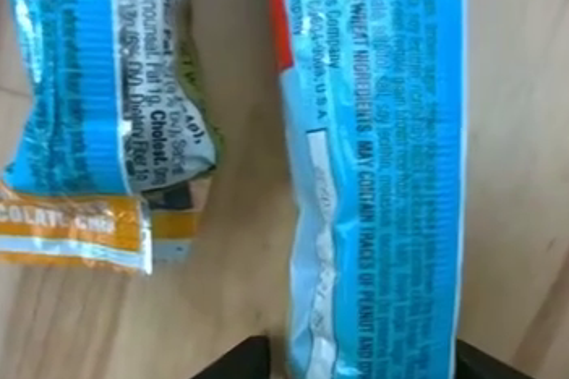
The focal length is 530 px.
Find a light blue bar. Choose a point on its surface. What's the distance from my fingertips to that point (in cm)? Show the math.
Where the fingertips would meet: pixel (354, 361), depth: about 11.0 cm
Light blue bar: pixel (375, 230), depth: about 8.0 cm
Ahead = object depth - fingertip depth = 8.0 - 11.0 = -3.0 cm
Right of the fingertips: about 0.0 cm
Down from the fingertips: about -2.5 cm
Total distance = sqrt(ahead^2 + right^2 + down^2) = sqrt((-3.0)^2 + 0.0^2 + (-2.5)^2) = 3.9 cm
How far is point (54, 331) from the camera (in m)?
0.109
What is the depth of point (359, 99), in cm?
7.6
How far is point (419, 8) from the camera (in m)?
0.074
